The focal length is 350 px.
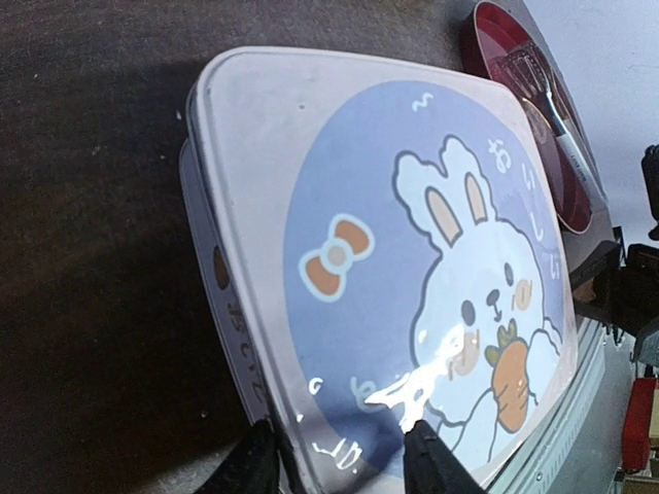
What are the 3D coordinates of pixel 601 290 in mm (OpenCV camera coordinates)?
(209, 27, 220)

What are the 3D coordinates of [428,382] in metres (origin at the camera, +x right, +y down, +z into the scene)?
(0.029, 0.040, 0.102)

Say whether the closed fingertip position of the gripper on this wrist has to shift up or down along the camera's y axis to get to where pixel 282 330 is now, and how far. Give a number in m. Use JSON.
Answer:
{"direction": "up", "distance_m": 0.035}

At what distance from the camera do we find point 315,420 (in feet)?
0.268

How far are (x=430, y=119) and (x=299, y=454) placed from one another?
120 mm

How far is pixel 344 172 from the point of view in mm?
96

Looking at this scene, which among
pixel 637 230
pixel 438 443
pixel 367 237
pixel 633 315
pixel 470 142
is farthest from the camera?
pixel 637 230

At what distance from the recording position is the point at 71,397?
3.70 inches

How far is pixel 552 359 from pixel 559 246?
6.4cm

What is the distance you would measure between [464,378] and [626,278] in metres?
0.219

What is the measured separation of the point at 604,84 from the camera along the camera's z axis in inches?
20.45

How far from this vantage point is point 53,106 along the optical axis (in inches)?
3.93

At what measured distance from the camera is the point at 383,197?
102mm

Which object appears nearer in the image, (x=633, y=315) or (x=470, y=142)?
(x=470, y=142)

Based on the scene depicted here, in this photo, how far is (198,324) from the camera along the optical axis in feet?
0.418

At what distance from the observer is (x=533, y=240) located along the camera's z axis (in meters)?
0.149

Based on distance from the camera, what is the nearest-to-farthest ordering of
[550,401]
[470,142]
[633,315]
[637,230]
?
[470,142], [550,401], [633,315], [637,230]

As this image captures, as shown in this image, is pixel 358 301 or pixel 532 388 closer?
pixel 358 301

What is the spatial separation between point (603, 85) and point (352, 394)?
812 millimetres

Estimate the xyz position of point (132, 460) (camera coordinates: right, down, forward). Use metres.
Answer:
(-0.080, 0.079, 0.102)

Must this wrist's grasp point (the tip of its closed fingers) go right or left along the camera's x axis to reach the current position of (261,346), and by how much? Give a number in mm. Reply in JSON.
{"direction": "left", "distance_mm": 20}

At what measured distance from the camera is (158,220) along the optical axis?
0.124m

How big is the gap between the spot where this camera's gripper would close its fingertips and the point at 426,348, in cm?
3.8

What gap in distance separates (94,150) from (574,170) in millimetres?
458

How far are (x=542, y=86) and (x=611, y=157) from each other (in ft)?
1.468

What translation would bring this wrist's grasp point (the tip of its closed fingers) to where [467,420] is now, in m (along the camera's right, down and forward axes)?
(0.047, 0.007, 0.019)

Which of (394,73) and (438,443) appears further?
(394,73)
